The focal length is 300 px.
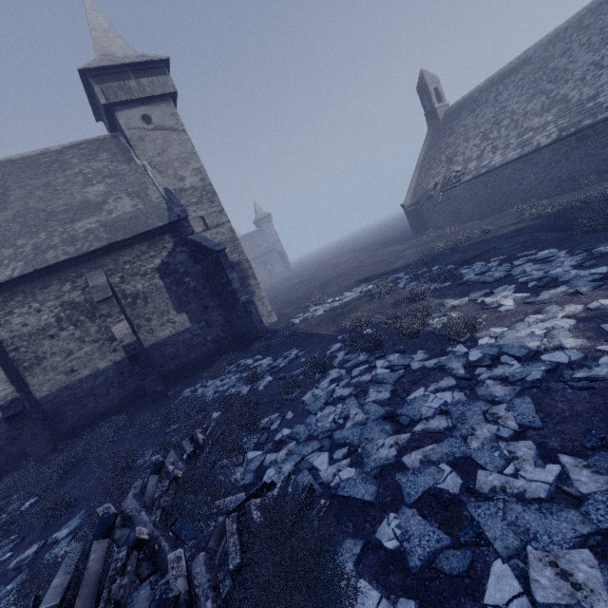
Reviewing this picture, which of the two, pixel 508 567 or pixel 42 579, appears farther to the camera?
pixel 42 579

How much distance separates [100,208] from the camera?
14188mm

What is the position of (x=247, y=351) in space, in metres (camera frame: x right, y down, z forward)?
(-2.66, 2.26, 14.30)

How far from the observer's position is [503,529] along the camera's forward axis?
2.79 m

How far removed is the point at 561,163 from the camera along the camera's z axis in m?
16.8

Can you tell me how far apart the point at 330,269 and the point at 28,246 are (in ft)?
88.1

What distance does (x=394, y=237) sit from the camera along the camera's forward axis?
38094mm

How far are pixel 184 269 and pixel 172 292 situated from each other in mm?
1228

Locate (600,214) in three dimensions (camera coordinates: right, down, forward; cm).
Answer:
(925, -280, 947)

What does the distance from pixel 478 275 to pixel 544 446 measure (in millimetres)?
7784

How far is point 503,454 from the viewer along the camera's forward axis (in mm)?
3498

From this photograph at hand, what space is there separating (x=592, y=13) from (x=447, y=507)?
27.9 meters

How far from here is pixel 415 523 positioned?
3193 millimetres

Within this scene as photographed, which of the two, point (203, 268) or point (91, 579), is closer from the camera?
point (91, 579)

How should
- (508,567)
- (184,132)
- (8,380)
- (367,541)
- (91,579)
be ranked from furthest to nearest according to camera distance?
(184,132), (8,380), (91,579), (367,541), (508,567)

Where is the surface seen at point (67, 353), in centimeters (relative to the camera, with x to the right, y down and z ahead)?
(-984, 208, 1267)

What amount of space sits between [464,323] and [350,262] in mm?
26354

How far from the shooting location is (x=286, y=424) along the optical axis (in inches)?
255

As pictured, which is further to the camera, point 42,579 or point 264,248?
point 264,248

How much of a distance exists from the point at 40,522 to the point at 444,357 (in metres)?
9.60

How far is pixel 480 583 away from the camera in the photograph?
8.44 ft

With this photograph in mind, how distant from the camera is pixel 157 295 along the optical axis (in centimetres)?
1406

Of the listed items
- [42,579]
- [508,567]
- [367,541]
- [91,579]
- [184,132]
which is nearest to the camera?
[508,567]
